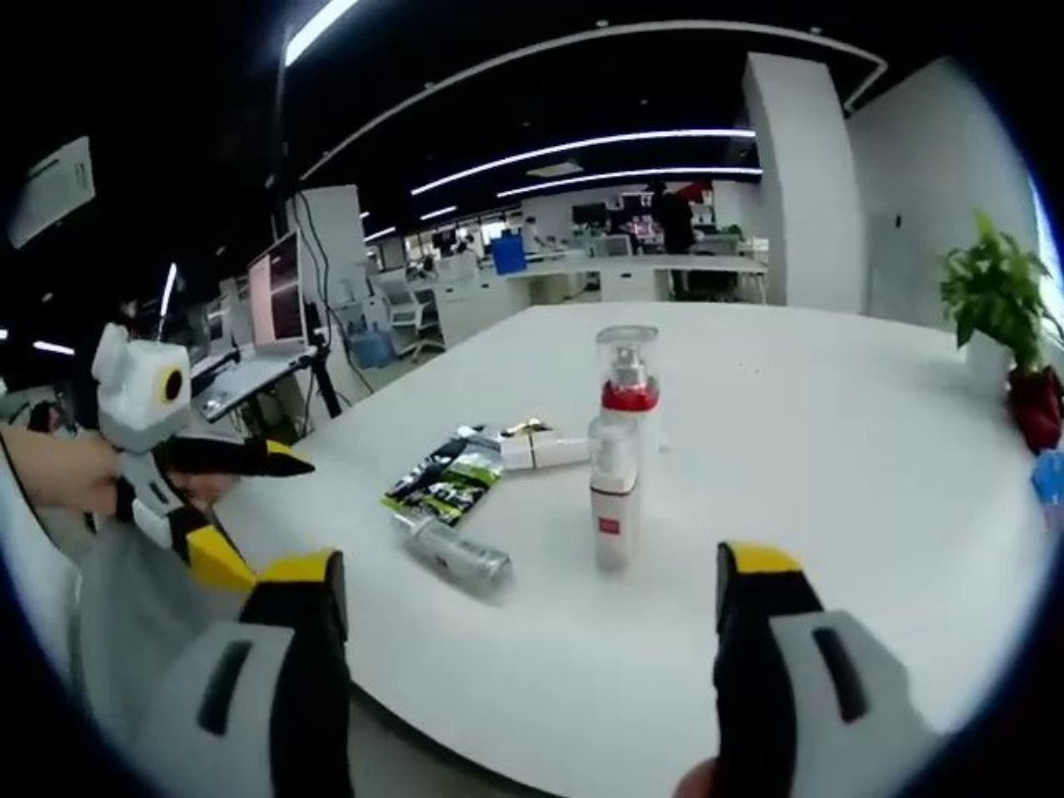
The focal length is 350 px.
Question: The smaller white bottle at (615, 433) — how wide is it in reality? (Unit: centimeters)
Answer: approximately 2.9cm

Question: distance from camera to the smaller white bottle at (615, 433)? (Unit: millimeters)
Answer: approximately 202mm

